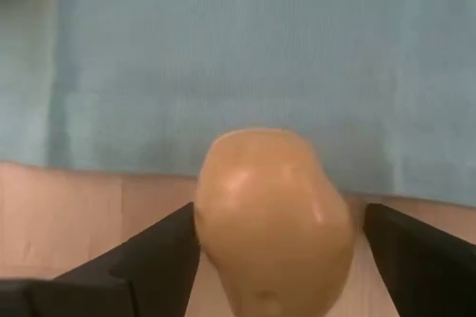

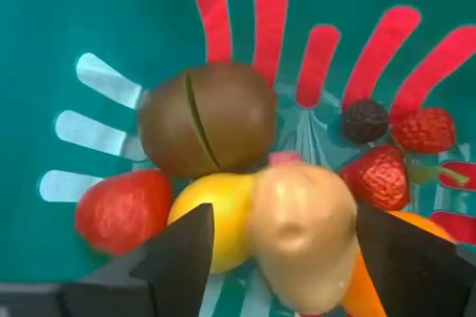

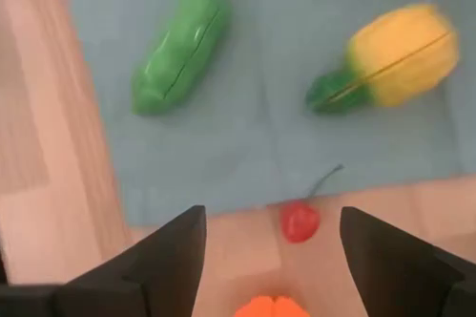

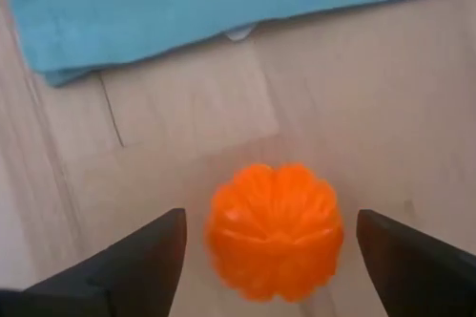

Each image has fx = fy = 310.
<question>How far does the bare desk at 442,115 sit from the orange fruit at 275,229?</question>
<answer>3.7 inches.</answer>
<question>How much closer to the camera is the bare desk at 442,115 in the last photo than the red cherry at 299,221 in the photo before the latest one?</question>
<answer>1.8 inches.</answer>
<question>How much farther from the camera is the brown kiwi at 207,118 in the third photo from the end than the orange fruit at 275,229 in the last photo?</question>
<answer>1.1 inches.</answer>
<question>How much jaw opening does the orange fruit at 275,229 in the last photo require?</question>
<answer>1.9 inches.</answer>
